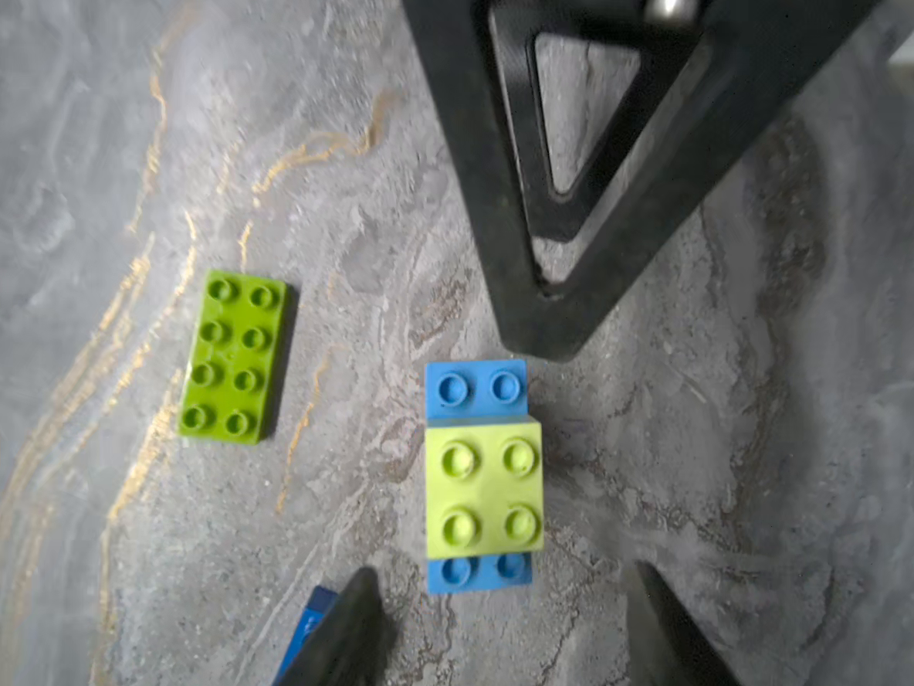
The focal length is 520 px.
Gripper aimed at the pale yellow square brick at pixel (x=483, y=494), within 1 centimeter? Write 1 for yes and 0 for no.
0
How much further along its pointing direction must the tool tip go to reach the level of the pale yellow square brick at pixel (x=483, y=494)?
Around 4.3 centimeters to go.
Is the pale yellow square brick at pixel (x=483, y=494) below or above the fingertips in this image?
In the image, the pale yellow square brick at pixel (x=483, y=494) is above the fingertips.
